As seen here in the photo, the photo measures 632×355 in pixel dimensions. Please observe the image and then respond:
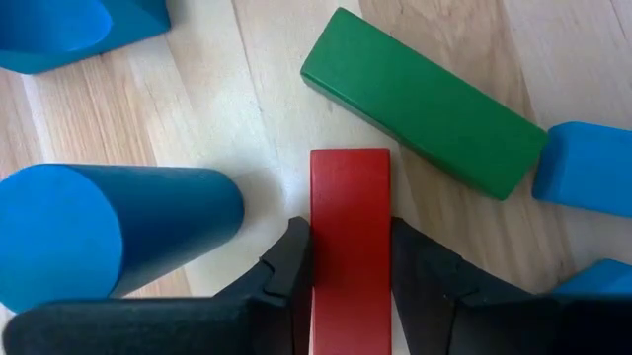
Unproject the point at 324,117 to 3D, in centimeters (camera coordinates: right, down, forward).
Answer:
(0.2, -2.2, 11.3)

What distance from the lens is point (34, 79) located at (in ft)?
0.40

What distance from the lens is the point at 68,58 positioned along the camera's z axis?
11.6 centimetres

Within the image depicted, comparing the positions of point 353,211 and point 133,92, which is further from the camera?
point 133,92

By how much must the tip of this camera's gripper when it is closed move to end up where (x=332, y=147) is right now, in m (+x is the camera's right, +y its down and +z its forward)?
(-0.006, -0.031, 0.003)

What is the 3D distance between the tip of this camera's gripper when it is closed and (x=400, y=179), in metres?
0.03

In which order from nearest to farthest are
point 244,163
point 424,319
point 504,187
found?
point 424,319
point 504,187
point 244,163

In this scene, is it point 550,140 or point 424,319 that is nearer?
point 424,319

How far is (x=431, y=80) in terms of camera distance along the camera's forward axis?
9.6 cm

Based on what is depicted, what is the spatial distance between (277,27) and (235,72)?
0.072ft

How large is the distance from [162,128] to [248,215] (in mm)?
46

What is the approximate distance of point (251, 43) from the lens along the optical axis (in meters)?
0.11

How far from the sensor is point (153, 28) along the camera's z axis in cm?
11.2

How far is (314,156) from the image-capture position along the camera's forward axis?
3.89 inches

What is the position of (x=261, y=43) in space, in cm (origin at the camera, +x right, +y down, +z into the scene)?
(-2.1, -4.9, 11.4)

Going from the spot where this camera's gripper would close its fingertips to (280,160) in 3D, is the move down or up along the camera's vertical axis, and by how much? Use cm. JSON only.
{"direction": "up", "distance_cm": 2.6}

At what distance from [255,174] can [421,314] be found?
0.07 meters

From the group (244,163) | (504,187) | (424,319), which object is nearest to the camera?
(424,319)

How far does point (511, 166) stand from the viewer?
9.4 centimetres

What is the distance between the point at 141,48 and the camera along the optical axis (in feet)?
0.39

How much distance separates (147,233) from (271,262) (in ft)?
0.09

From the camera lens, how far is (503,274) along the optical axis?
10.8 cm

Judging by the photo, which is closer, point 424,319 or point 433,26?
point 424,319

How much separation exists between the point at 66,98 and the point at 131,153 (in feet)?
0.11

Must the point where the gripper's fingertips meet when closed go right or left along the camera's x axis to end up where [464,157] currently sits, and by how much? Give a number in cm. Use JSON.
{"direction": "right", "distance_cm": 3.3}

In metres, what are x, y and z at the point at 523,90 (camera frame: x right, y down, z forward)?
(0.069, -0.030, 0.106)

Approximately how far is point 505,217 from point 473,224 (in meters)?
0.01
